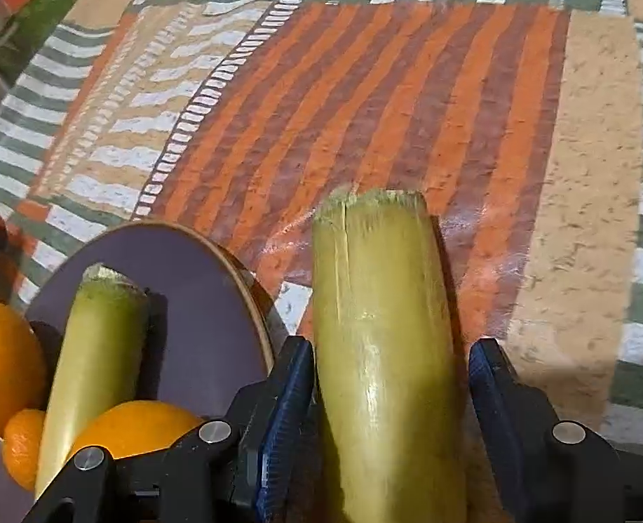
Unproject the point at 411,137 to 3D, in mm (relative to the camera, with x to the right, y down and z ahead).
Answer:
(33, -47, 156)

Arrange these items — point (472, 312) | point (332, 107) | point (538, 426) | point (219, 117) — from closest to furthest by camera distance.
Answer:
point (538, 426), point (472, 312), point (332, 107), point (219, 117)

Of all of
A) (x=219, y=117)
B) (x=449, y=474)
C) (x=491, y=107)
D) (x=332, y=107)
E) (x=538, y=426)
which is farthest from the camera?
(x=219, y=117)

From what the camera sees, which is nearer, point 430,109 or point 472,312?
point 472,312

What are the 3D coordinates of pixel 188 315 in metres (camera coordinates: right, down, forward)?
(-0.049, 0.020, 0.153)

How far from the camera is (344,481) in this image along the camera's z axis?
0.323 ft

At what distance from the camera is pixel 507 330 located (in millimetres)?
117

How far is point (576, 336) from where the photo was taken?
10.7 centimetres

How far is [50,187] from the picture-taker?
11.16 inches

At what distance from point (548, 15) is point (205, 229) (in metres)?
0.19

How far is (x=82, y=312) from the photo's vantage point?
0.15 metres

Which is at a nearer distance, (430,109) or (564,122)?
(564,122)

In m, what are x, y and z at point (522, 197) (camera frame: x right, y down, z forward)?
(0.065, -0.021, 0.129)

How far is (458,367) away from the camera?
0.12 m

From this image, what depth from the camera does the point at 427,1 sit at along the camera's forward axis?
208mm

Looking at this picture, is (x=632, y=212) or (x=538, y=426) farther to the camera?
(x=632, y=212)

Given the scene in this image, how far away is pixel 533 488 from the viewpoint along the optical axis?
0.06m

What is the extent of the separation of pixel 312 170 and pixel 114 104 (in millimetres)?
199

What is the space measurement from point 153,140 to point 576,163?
215 millimetres

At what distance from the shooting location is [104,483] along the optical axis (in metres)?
0.07

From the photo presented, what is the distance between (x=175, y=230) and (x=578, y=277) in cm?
14.7

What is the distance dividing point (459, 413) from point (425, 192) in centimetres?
7.6

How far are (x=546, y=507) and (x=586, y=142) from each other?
122 mm
